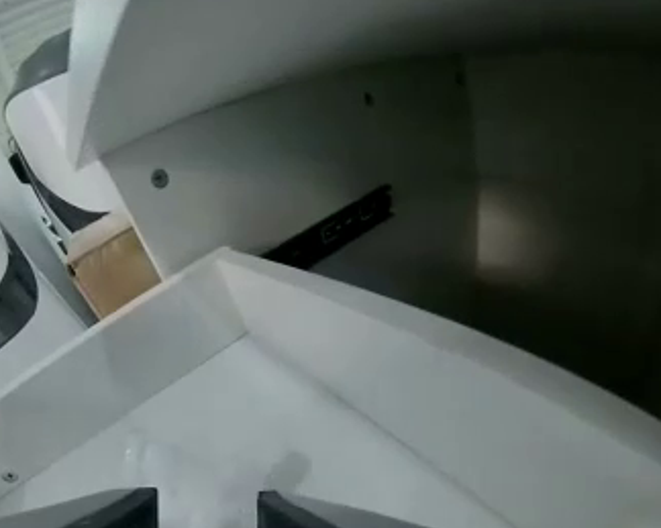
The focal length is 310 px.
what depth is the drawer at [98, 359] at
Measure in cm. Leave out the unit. 16.9
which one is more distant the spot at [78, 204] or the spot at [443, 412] spot at [78, 204]
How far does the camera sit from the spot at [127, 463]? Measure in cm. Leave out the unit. 15.0
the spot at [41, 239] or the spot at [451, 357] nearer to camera spot at [451, 357]
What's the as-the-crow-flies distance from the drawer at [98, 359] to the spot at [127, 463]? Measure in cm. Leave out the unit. 8.2
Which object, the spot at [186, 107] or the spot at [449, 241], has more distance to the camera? spot at [449, 241]
